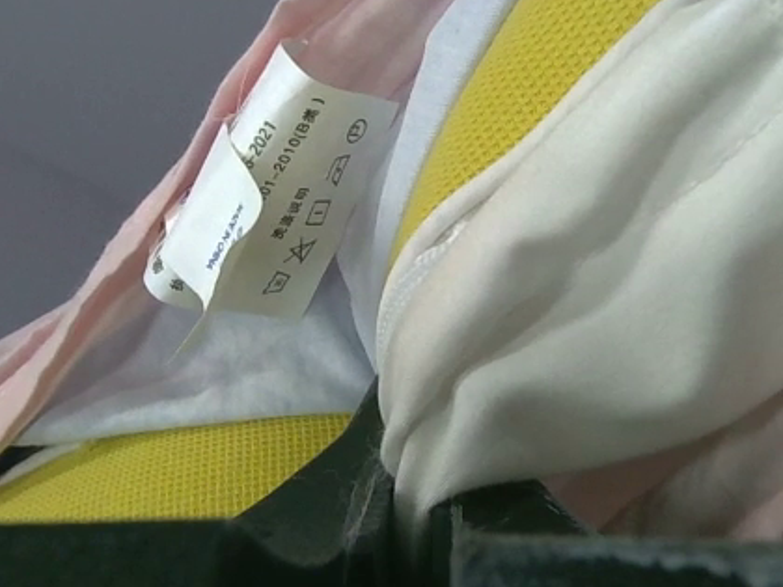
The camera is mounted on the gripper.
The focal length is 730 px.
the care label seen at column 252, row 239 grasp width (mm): 25
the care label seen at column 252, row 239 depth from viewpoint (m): 0.12
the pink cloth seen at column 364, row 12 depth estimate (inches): 4
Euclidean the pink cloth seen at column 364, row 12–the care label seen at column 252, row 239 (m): 0.04
